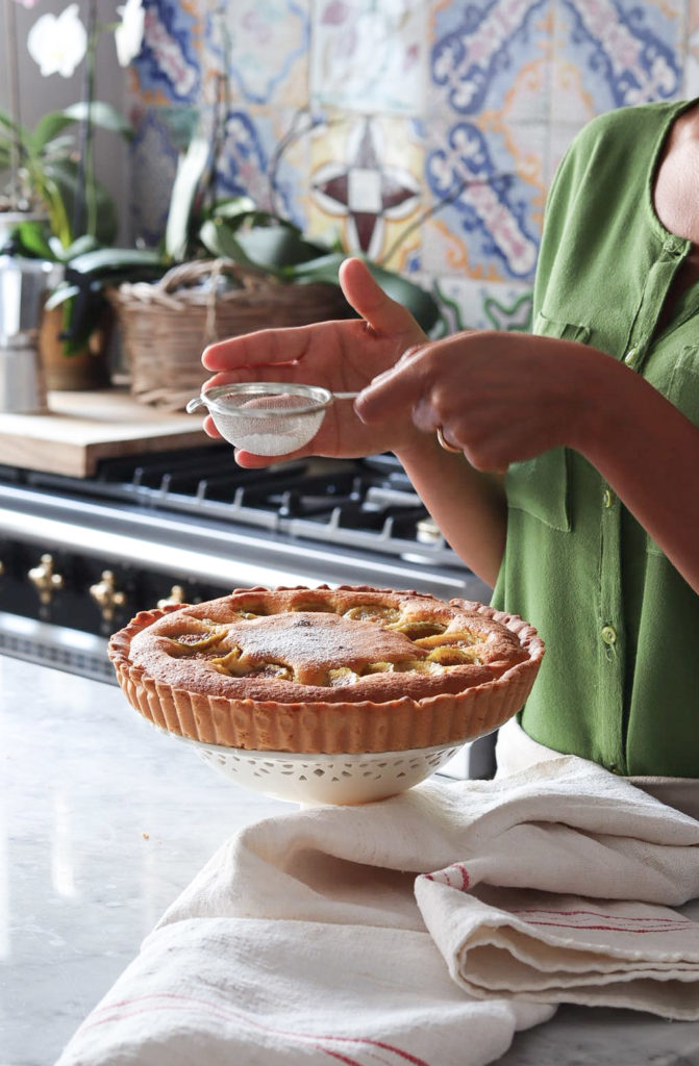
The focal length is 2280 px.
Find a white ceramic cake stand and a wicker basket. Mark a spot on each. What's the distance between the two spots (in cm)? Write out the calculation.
White ceramic cake stand: pixel (324, 770), depth ≈ 131.9 cm
Wicker basket: pixel (205, 321), depth ≈ 273.8 cm
Difference across the image ≈ 42.4 cm
Depth difference = 273.8 − 131.9 = 141.9 cm
Distance = √(difference across the image² + depth difference²) = √(42.4² + 141.9²) = 148.1 cm
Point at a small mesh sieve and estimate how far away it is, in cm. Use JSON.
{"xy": [268, 413], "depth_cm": 148.0}
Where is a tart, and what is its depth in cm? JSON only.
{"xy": [326, 668], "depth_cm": 135.1}
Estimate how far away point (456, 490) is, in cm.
164.7
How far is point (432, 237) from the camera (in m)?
2.876
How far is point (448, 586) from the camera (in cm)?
220.4
